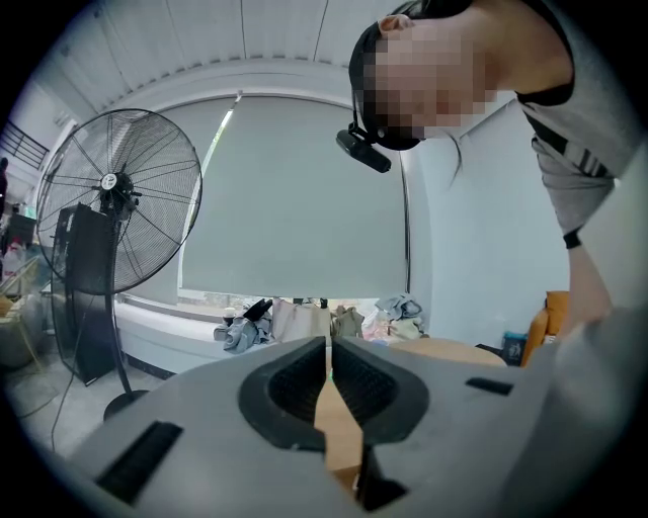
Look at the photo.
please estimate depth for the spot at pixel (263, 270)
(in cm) 96.8 cm.
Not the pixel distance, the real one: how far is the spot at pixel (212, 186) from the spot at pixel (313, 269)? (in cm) 96.8 cm.
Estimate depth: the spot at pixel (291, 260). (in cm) 101.6 cm.
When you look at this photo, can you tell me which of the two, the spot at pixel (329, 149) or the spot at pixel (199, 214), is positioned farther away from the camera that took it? The spot at pixel (329, 149).
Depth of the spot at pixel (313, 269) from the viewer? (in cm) 104.9 cm.
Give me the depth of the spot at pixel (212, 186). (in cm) 90.3 cm.
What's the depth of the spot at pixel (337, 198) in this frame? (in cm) 111.6 cm.
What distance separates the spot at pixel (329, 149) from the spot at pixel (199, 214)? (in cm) 113.6 cm.
